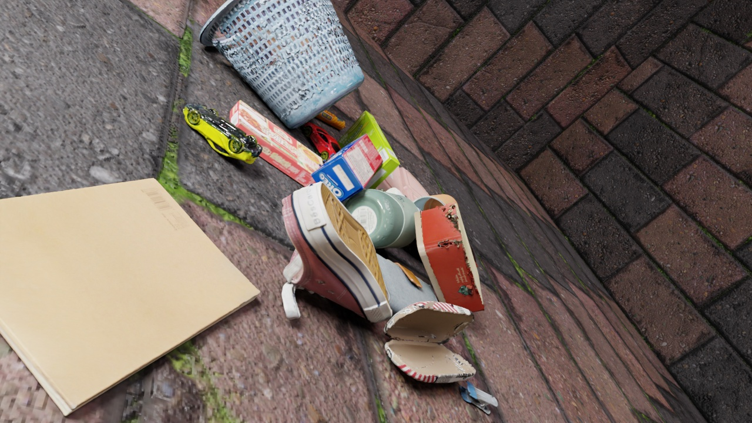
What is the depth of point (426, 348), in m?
0.598
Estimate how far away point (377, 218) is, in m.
0.742
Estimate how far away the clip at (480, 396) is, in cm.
68.7
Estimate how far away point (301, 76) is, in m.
0.994
